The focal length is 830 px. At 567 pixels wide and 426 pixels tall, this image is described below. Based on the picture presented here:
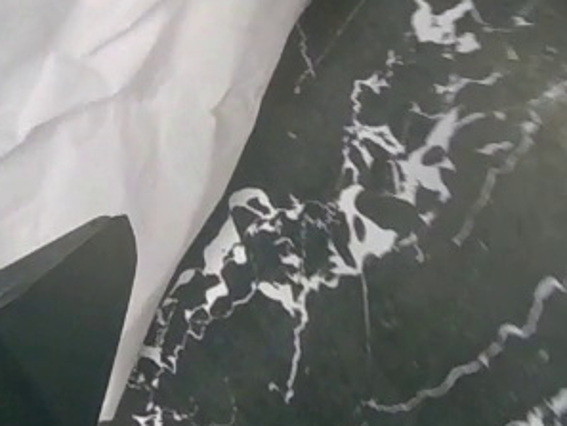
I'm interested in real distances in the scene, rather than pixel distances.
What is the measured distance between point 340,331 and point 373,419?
1.47 inches

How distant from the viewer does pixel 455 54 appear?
26.8 centimetres

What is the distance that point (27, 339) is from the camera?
0.11m

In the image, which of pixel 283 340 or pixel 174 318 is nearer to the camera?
pixel 283 340

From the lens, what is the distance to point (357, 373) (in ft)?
1.09

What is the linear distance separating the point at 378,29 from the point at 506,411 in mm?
144

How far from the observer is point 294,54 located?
30.4 centimetres

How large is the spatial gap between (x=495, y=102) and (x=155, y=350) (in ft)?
0.67

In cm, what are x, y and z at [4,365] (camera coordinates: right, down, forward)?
(-3.2, 1.8, 10.3)

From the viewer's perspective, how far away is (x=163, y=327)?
38.5 centimetres

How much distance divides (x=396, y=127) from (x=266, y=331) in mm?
111

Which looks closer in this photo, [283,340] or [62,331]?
[62,331]

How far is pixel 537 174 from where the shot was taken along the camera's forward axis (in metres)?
0.27

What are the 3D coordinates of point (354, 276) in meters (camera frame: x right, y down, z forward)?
(0.028, 0.023, 0.319)

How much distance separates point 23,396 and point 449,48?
0.20 metres

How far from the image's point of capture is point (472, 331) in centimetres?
29.7

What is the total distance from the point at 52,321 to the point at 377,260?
0.670 ft

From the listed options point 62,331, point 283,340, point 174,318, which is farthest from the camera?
point 174,318

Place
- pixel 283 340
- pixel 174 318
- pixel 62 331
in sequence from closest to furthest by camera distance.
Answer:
pixel 62 331 → pixel 283 340 → pixel 174 318

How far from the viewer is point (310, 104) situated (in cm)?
30.6

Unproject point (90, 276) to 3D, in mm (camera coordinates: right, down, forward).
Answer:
(-29, 9, 132)

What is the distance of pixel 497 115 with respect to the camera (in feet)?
0.88
